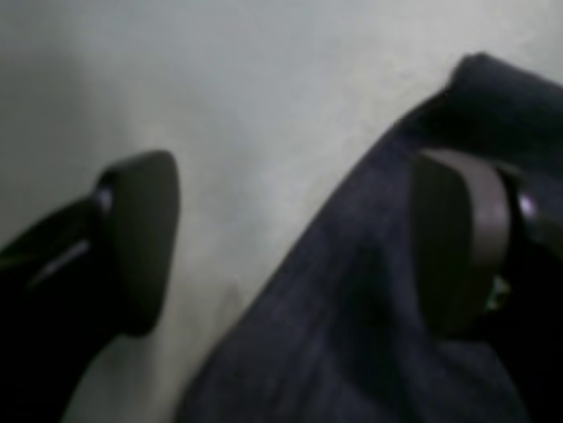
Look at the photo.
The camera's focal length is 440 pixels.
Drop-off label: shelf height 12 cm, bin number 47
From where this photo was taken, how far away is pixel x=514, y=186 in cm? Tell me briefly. It's about 7.8 centimetres away.
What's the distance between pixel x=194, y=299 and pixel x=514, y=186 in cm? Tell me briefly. Straight line: 10.6 centimetres.
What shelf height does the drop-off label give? 12 cm
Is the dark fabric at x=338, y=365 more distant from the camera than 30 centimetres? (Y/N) N
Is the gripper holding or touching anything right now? Its fingers are wide open with nothing clearly gripped between them, though the blur makes it hard to tell whether one is touching something.
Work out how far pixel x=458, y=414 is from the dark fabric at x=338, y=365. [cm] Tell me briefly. They're about 3.6 centimetres apart.
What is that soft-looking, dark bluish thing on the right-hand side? A piece of dark cloth
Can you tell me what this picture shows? A blurry close-up shows two dark gripper fingers over a pale, plain surface with a dark, bluish cloth lying across it.
